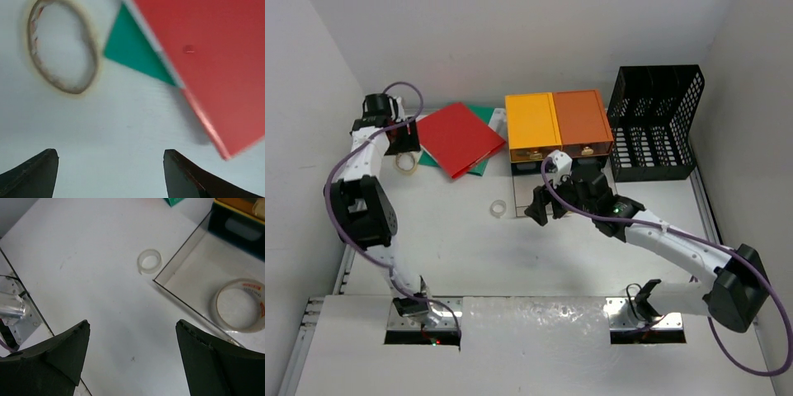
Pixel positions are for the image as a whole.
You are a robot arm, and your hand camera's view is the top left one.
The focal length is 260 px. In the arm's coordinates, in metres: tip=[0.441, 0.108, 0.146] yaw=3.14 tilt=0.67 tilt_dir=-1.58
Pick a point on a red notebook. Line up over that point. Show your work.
Red notebook: pixel (235, 44)
Where the gripper would land: (114, 115)
Error right in the picture ≈ 0.113 m
Error up in the picture ≈ 0.071 m
Picture right, in the arm's axes = (cos(yaw), sin(yaw)) = (cos(3.14), sin(3.14)) = (-1.000, 0.002)
Picture up, in the arm's axes = (-sin(yaw), cos(yaw)) = (-0.002, -1.000)
Move = error right × picture right + error up × picture up = 0.113 × (-1.000, 0.002) + 0.071 × (-0.002, -1.000) = (-0.113, -0.071) m
Goal = tip + move = (0.441, 0.108) + (-0.113, -0.071) = (0.328, 0.037) m
Length of the move = √((-0.113)² + (-0.071)²) = 0.133 m
Lined up before the move (within 0.02 m)? 0.133 ≥ 0.02, so no
